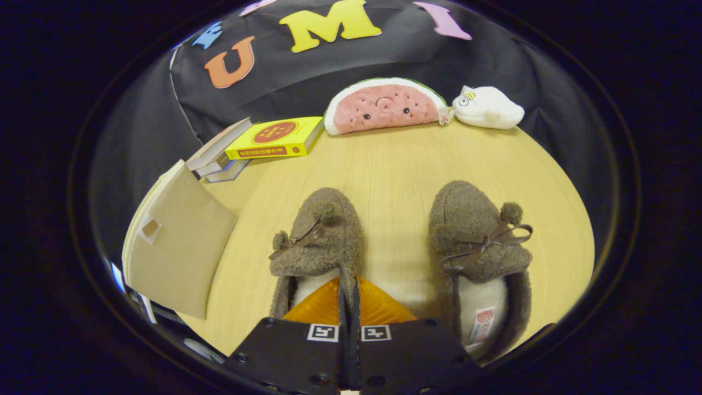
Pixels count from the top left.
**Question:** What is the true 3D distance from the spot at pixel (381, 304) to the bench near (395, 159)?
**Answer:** 269 mm

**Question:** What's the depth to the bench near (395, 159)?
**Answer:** 303 mm

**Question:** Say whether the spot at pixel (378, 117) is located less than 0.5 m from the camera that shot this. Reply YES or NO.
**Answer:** YES

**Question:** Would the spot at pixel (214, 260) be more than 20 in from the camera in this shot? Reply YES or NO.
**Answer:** NO

